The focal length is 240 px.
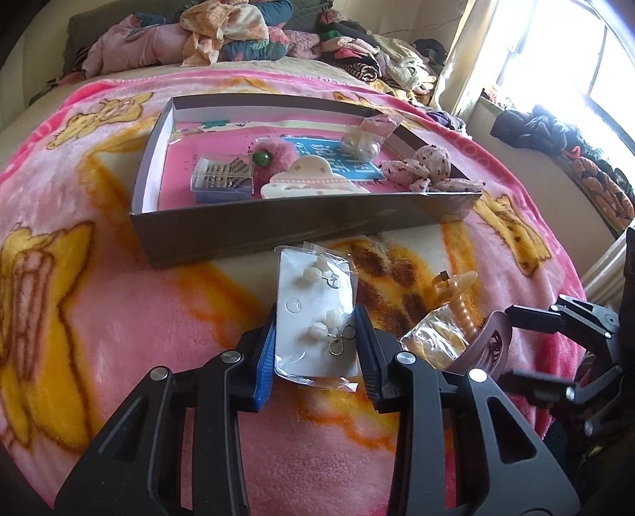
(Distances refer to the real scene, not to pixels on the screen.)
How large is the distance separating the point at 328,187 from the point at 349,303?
7.9 centimetres

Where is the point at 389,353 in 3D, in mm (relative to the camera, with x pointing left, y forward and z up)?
(-27, 82, -37)

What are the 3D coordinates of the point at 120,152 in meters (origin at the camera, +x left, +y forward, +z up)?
(0.207, 0.178, 0.105)

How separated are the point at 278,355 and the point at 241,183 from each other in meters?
0.110

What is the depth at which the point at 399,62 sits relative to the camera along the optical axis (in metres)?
1.230

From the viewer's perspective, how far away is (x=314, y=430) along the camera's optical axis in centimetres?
8.9

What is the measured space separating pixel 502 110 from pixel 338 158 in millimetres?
1862

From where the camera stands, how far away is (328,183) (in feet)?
0.528

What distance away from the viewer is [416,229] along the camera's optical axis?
0.199 meters

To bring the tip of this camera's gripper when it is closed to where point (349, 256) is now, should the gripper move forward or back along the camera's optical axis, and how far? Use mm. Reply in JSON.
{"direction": "forward", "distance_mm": 26}

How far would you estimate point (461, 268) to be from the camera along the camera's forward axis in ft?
0.607

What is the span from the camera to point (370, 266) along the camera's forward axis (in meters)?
0.155

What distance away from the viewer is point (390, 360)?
78mm

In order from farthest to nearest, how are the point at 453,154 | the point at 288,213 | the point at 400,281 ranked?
the point at 453,154
the point at 400,281
the point at 288,213

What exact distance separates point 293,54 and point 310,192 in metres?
1.567

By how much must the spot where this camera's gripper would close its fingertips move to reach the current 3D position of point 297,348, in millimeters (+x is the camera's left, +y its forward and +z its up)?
(8, -30, -7)

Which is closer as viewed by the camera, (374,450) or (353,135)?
(374,450)

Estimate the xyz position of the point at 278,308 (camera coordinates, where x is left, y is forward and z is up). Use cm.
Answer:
(1.7, 10.6, -2.4)

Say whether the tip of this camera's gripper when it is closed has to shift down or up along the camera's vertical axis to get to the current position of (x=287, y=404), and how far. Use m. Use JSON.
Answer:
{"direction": "down", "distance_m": 0.033}

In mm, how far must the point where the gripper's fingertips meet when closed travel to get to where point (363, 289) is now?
33

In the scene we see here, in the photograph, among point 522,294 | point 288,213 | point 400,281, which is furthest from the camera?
point 522,294

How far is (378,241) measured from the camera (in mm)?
175

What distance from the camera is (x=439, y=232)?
8.23 inches

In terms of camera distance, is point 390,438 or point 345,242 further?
point 345,242

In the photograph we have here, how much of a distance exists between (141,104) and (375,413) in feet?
1.636

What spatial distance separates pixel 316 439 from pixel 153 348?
0.086 metres

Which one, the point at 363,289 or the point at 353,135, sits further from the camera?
the point at 353,135
